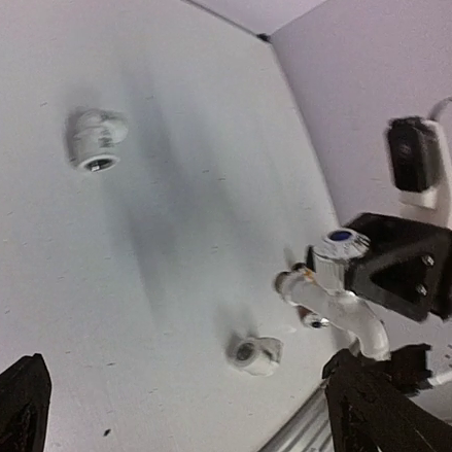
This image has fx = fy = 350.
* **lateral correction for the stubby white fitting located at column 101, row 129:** left
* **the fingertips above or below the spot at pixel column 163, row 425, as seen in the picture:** above
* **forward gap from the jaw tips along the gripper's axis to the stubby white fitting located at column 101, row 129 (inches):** 9.4
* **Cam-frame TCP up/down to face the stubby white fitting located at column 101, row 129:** up
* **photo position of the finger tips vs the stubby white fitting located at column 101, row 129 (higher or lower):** lower
